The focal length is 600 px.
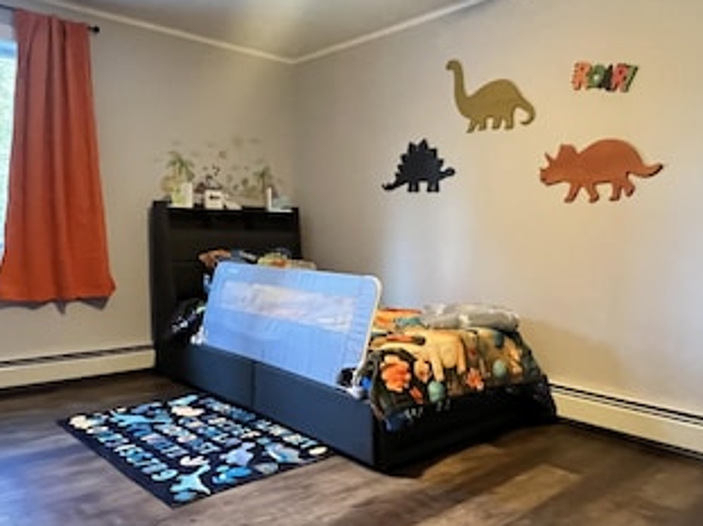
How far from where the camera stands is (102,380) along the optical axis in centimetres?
371

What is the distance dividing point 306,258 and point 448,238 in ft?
4.54

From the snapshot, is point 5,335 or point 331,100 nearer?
point 5,335

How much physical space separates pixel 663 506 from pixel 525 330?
1247 millimetres

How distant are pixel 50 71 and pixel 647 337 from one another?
137 inches

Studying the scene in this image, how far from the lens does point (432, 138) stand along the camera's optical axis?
3.71 m

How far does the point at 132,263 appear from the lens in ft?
12.9

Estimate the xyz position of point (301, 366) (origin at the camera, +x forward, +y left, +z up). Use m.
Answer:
(2.74, 0.23, -0.49)

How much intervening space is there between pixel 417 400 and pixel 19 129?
2658 millimetres

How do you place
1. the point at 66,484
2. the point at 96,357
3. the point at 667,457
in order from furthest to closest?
1. the point at 96,357
2. the point at 667,457
3. the point at 66,484

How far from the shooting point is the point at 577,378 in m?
3.01

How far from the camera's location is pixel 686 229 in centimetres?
264

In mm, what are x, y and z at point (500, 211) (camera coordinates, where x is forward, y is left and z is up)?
(3334, -824, 276)

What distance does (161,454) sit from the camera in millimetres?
2438

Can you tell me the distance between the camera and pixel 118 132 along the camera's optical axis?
12.6ft

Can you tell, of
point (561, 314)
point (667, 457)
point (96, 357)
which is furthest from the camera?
point (96, 357)

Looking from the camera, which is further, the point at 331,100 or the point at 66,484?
the point at 331,100

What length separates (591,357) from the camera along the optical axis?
295 cm

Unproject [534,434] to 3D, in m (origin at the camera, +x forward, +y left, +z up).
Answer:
(2.85, -0.88, -0.84)

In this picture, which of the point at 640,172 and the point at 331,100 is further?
the point at 331,100

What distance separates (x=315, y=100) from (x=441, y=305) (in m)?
1.98

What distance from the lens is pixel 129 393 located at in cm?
340

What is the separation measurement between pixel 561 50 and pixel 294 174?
2.26 m
